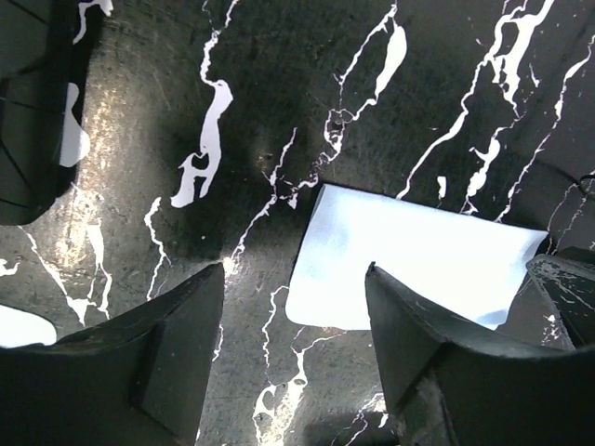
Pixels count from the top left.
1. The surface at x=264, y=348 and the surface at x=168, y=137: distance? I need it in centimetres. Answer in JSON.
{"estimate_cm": 11.2}
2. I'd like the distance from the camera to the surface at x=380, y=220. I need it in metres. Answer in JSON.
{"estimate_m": 0.172}
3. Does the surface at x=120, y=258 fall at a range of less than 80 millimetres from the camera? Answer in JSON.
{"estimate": false}
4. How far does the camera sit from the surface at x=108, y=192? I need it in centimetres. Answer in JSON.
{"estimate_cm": 13.9}
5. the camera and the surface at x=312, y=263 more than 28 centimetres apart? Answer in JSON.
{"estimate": false}
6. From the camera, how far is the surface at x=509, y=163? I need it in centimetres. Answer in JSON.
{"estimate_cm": 17.8}
